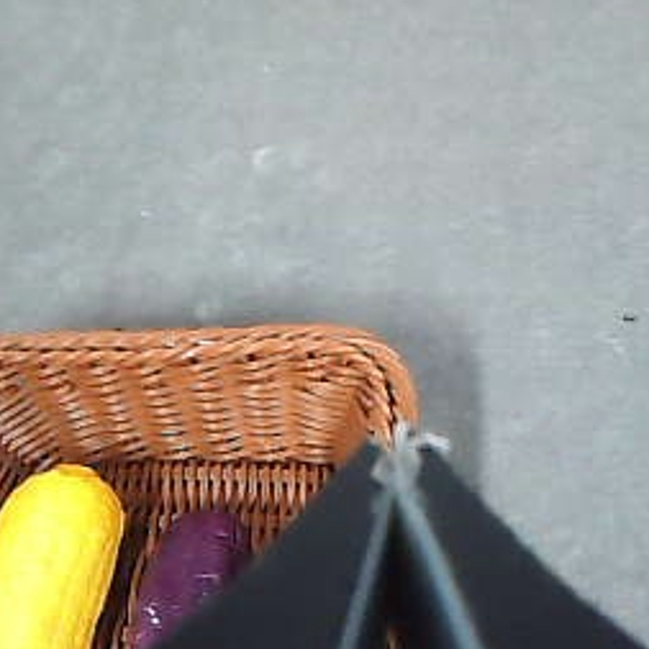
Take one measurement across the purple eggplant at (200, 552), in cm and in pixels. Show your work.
Physical size ≈ 4.6 cm
Edges: (137, 616), (236, 517)
Size in the image = √((236 - 137)² + (616 - 517)²) = 140 px
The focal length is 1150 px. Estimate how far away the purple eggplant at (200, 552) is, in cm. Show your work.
Distance from the camera = focal length · physical size / size in the image = 1150 · 4.6 / 140 = 37.8 cm
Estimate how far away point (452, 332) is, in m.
0.496
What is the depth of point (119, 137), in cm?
56.7
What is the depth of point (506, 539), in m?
0.102
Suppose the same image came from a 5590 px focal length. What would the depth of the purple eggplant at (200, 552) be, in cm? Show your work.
Distance from the camera = focal length · physical size / size in the image = 5590 · 4.6 / 140 = 183.7 cm
